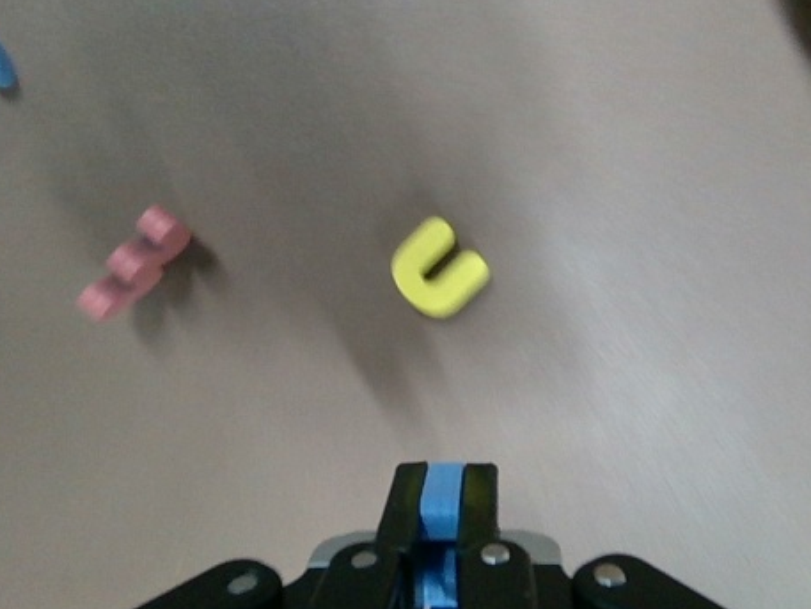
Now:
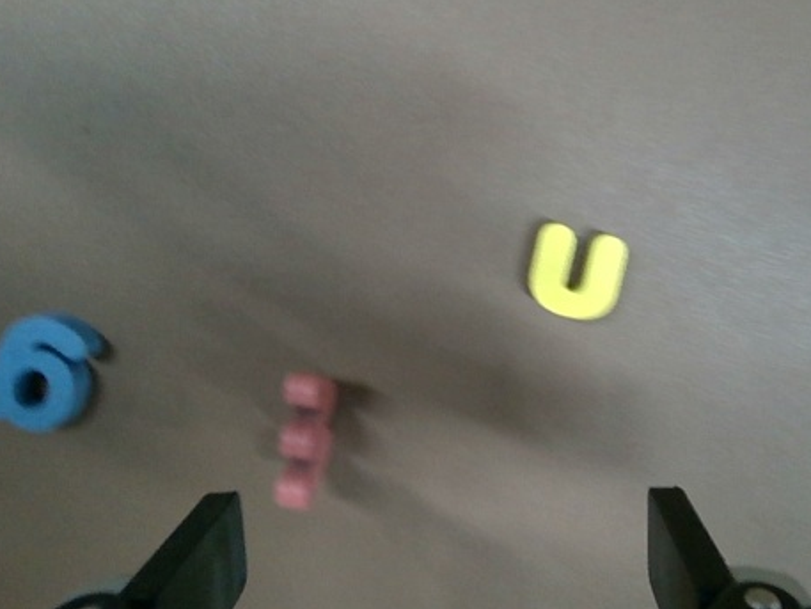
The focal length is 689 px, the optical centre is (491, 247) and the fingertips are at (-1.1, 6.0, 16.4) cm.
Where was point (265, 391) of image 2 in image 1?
[129, 208]
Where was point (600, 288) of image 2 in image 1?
[448, 292]
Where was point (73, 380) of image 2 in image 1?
out of view
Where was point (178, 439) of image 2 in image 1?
[28, 202]
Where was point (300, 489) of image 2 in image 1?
[104, 302]
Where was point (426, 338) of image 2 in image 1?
[287, 247]
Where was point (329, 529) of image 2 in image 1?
[108, 351]
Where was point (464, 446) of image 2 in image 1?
[266, 346]
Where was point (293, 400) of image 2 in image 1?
[142, 226]
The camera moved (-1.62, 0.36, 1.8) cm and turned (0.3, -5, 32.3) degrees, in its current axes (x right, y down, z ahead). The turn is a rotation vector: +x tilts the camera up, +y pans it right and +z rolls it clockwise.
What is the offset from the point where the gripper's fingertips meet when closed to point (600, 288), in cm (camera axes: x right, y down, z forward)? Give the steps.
Same point in image 1: (448, 292)
Lens distortion: small
Corrected for the turn = (448, 292) rotated by (-0.3, 5, -32.3) degrees = (537, 295)
Disparity in x = 537 − 600 = -63 px
Pixels from centre = 537 − 491 = 46 px
Depth = (focal length × move right − pixels from centre × move ahead) / disparity = (689 × (-1.62) − 46 × 1.8) / (-63) = (-1116.18 − 82.8) / (-63) = -1198.98 / (-63) = 19.0 cm
Right of the camera = (x − centre x) × depth / focal length = (600 − 491) × 19.0 / 689 = 3.0 cm
Down from the camera = (y − centre y) × depth / focal length = (288 − 247) × 19.0 / 689 = 1.1 cm
Offset = (right, down, depth) − fingertips = (3.0, 1.1, 19.0) − (-1.1, 6.0, 16.4) = (4.1, -4.9, 2.6) cm
Between the fingers? no
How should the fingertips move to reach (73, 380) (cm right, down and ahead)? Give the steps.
Same point in image 1: out of view, so can't triangulate
Estimated depth ≈ 18.9 cm
Right of the camera = (x − centre x) × depth / focal length = (73 − 491) × 18.9 / 689 = -11.5 cm
Down from the camera = (y − centre y) × depth / focal length = (380 − 247) × 18.9 / 689 = 3.6 cm
Offset = (right, down, depth) − fingertips = (-11.5, 3.6, 18.9) − (-1.1, 6.0, 16.4) = (-10.4, -2.4, 2.5) cm
Between the fingers? no
